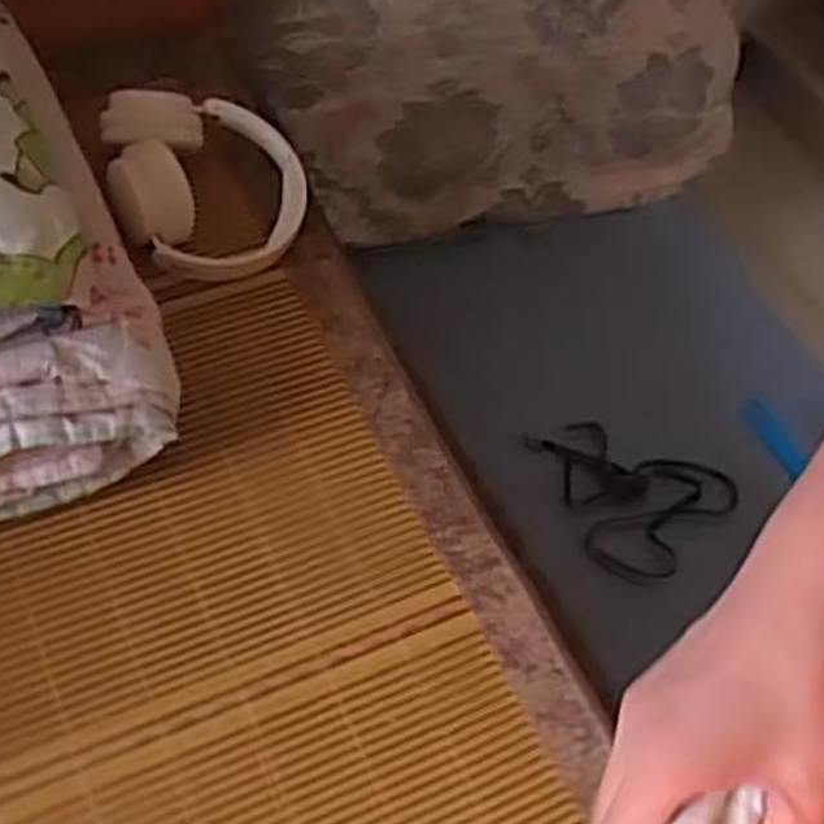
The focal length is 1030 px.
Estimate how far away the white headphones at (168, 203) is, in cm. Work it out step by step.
Endpoints: (105, 185), (308, 185)
True size ≈ 17.4 cm
Apparent size = 308 - 105 = 203 px
Depth = focal length * true size / apparent size = 1030 * 17.4 / 203 = 88.3 cm
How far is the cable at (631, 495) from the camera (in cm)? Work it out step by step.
Endpoints: (524, 436), (733, 514)
True size ≈ 26.1 cm
Apparent size = sqrt((733 - 524)^2 + (514 - 436)^2) = 223 px
Depth = focal length * true size / apparent size = 1030 * 26.1 / 223 = 120.6 cm
